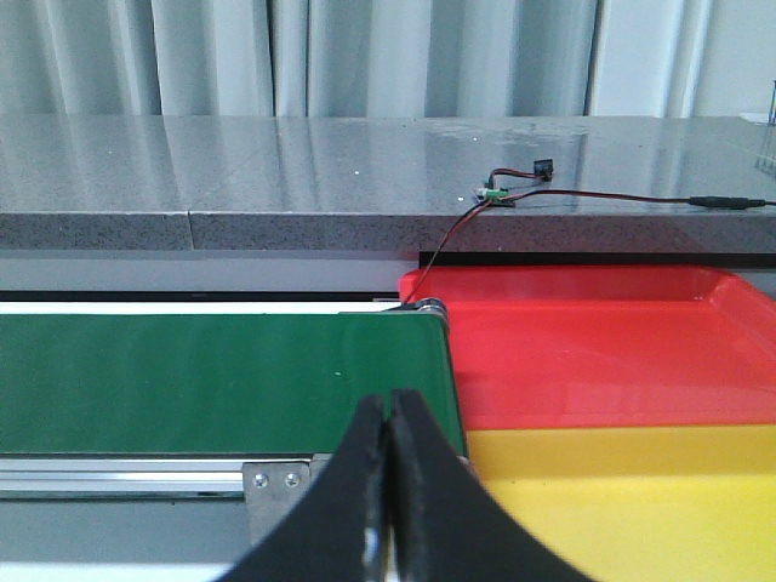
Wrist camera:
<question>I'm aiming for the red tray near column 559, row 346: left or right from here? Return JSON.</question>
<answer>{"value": "right"}</answer>
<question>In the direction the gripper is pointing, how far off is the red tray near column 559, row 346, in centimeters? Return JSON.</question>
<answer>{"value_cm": 36.5}</answer>
